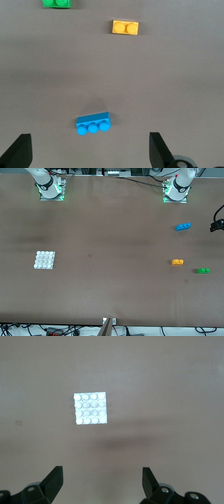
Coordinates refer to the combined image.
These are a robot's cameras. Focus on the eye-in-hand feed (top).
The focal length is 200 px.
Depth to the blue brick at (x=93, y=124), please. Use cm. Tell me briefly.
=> Depth: 54.9 cm.
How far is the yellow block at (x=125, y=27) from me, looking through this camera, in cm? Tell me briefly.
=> Depth: 49.3 cm.
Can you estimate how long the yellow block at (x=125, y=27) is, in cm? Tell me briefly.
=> 6.3 cm end to end.
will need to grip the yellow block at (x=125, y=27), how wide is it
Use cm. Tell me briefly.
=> Somewhere near 3.2 cm.
